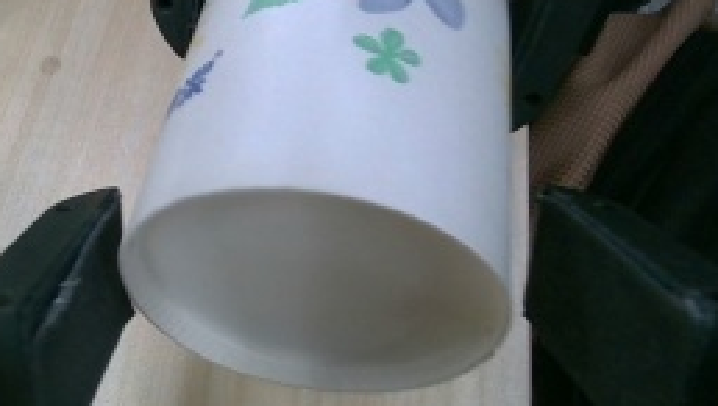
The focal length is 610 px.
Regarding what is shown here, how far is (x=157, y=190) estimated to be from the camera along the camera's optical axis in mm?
63

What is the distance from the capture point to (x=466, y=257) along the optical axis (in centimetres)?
6.3

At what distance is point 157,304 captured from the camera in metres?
0.090

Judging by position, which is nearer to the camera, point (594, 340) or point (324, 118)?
point (324, 118)

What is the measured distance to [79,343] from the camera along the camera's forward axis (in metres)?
0.082

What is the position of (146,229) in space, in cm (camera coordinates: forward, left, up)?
(6.4, 2.4, -0.3)

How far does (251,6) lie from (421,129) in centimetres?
2.6

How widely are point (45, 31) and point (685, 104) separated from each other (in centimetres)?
25.2

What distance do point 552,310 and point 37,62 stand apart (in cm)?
15.4

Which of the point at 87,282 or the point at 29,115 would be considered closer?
the point at 87,282

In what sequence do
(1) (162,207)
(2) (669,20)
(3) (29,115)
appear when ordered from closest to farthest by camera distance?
1. (1) (162,207)
2. (3) (29,115)
3. (2) (669,20)

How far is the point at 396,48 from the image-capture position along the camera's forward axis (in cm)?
6.7

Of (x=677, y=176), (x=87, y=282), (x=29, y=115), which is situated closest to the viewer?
(x=87, y=282)

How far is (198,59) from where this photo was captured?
0.235 feet

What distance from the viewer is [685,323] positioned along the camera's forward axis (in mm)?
79

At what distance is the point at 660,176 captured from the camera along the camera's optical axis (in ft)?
0.822

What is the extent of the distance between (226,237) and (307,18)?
0.086 feet

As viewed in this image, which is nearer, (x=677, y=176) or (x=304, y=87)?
(x=304, y=87)

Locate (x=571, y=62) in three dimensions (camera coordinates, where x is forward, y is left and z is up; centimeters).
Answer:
(9.3, -3.1, 2.1)

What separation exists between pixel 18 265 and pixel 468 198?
6.0 cm

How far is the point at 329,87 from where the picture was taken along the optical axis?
0.204ft

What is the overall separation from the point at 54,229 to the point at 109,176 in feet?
0.260

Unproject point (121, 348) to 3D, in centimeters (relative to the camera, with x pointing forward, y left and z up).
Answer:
(14.7, 6.0, -3.7)
